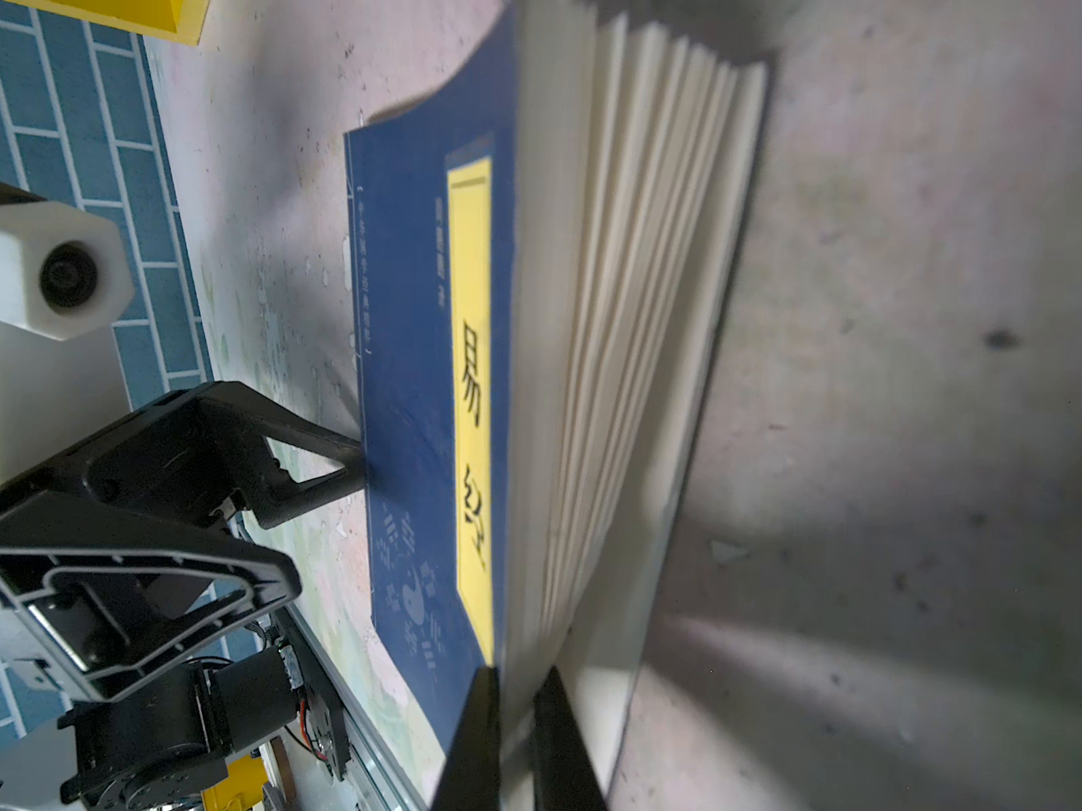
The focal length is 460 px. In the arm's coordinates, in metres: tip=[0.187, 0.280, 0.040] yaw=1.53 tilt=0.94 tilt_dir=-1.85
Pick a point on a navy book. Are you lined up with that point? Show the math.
Navy book: pixel (413, 353)
Spot straight below the gripper: (572, 647)
Offset right in the picture ≈ -0.060 m
Offset up in the picture ≈ 0.057 m
Picture right, in the arm's axes = (cos(yaw), sin(yaw)) = (cos(1.53), sin(1.53)) = (0.041, 0.999)
Picture up, in the arm's axes = (-sin(yaw), cos(yaw)) = (-0.999, 0.041)
Move = offset right · picture right + offset up · picture up = -0.060 · (0.041, 0.999) + 0.057 · (-0.999, 0.041) = (-0.059, -0.058) m
Target = tip + move = (0.187, 0.280) + (-0.059, -0.058) = (0.128, 0.222) m
Distance to move = √((-0.059)² + (-0.058)²) = 0.083 m
Lined up (within 0.02 m)? 0.083 ≥ 0.02, so no
